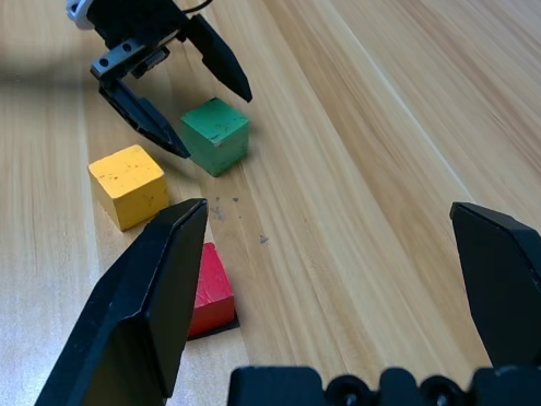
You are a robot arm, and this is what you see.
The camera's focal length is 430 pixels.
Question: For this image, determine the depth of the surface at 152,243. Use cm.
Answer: 9.8 centimetres

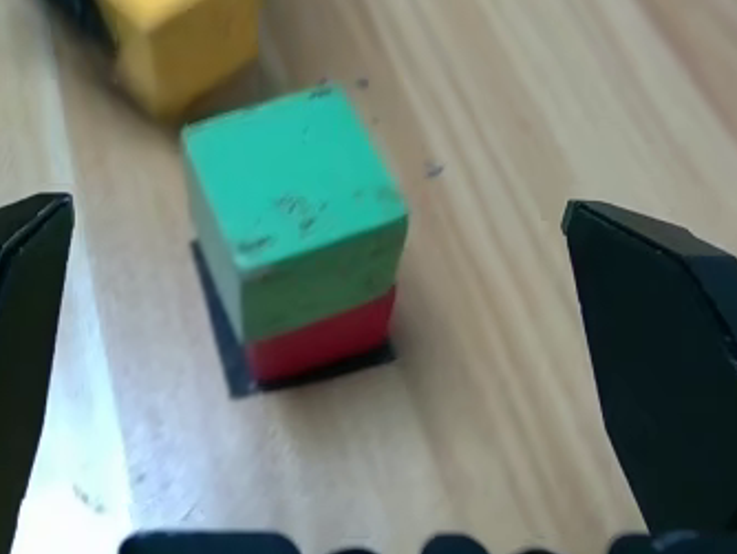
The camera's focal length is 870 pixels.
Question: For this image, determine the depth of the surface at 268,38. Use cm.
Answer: 31.1 centimetres

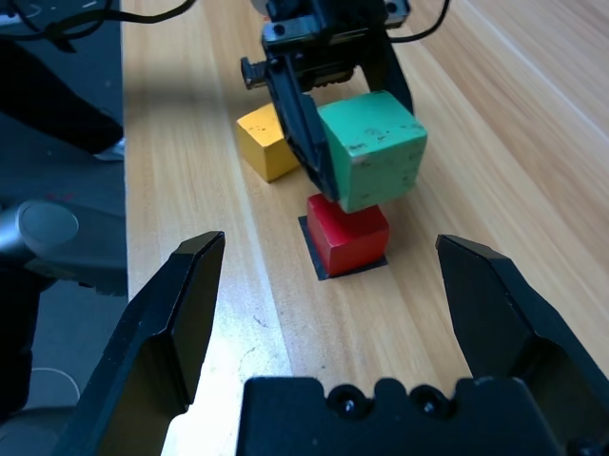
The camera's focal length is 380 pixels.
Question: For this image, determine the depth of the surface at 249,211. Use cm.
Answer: 28.2 centimetres

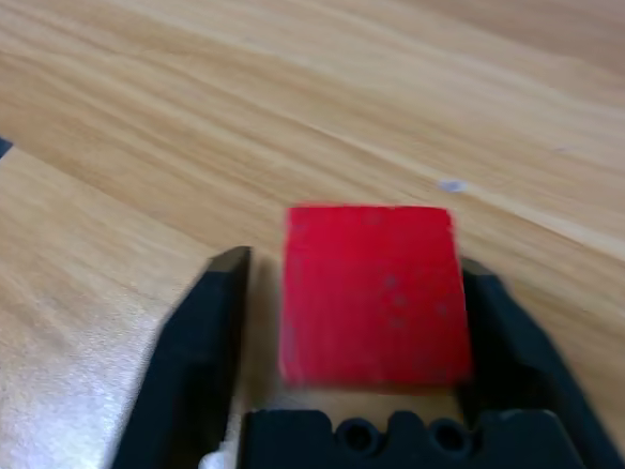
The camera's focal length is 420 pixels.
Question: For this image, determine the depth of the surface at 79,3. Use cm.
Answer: 19.3 centimetres

